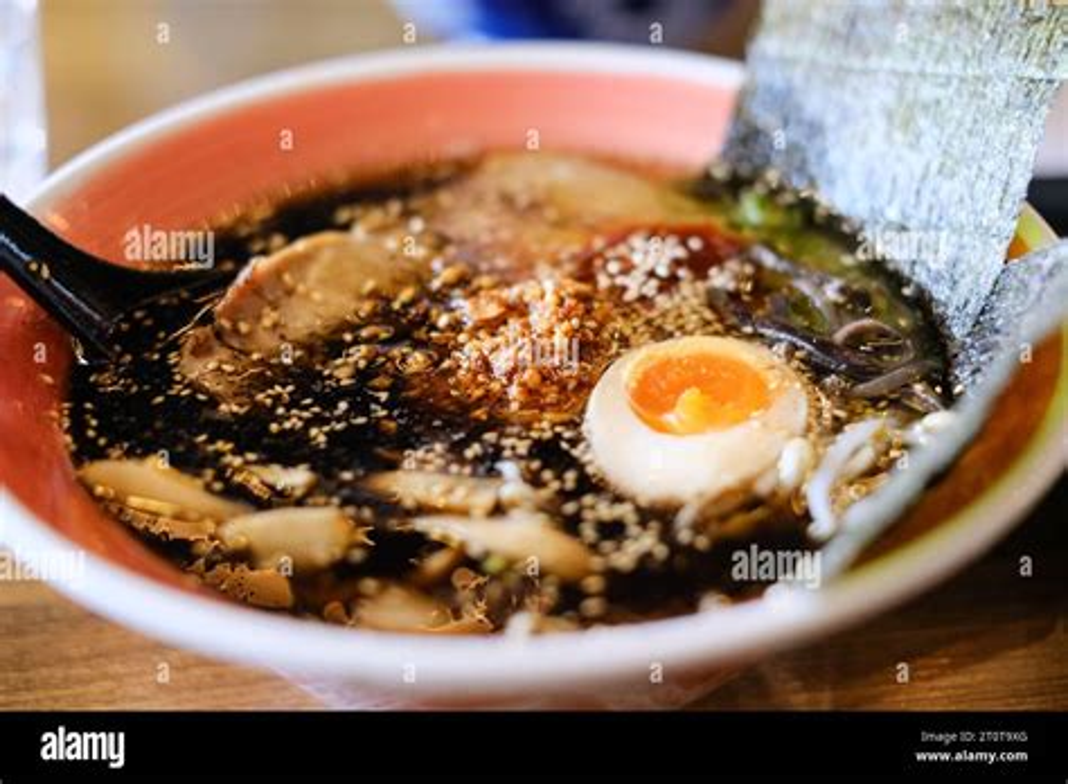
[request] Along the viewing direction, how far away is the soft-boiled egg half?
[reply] Roughly 15.2 in from the viewpoint.
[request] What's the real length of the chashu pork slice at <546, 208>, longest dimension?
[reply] 2.8 in.
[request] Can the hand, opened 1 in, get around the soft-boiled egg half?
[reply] no
